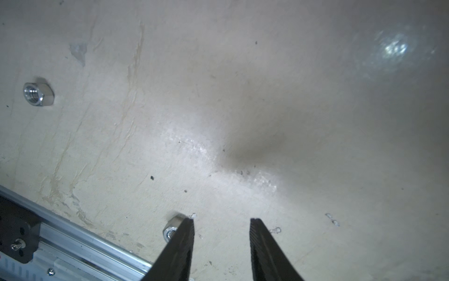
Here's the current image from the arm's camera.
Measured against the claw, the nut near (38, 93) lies left.
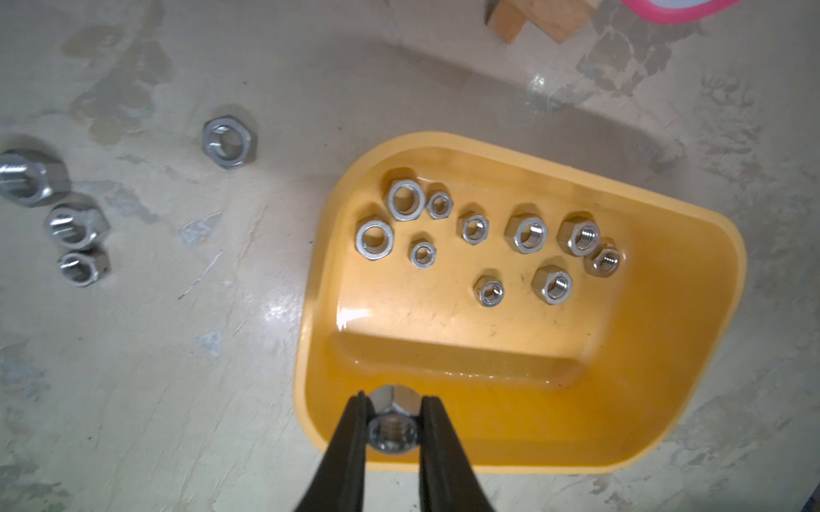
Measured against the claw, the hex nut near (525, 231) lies right.
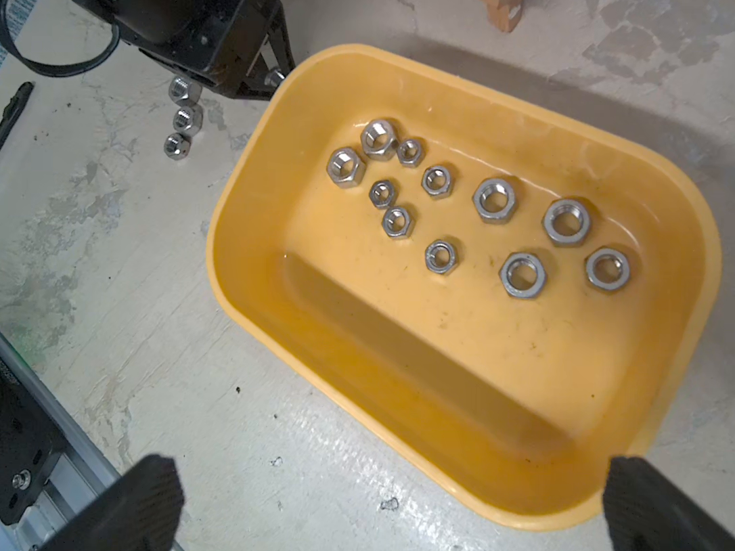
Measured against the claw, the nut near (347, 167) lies left.
